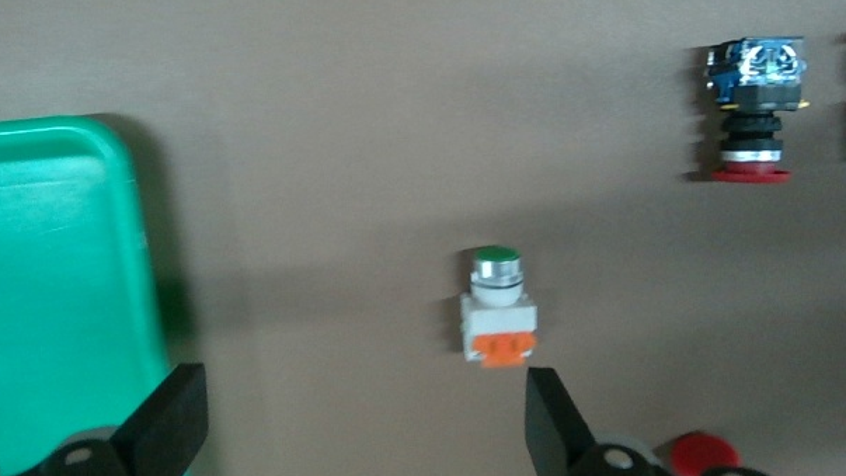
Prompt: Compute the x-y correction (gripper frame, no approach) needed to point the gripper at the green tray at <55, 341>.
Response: left by 190 mm, then down by 36 mm

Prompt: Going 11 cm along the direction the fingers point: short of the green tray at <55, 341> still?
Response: yes

